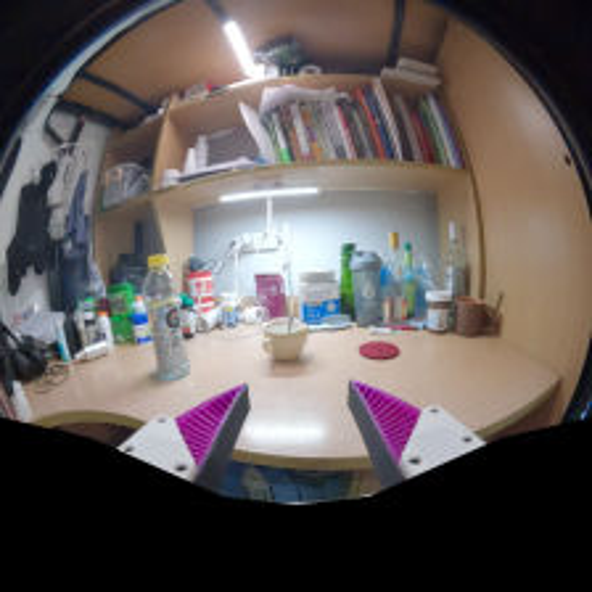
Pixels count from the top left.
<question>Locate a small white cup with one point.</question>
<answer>(284, 339)</answer>
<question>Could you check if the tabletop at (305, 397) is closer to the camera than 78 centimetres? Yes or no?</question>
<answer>yes</answer>
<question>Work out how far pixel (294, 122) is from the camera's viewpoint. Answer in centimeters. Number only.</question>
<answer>54.5</answer>
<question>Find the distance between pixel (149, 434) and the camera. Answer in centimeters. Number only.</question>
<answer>6.8</answer>
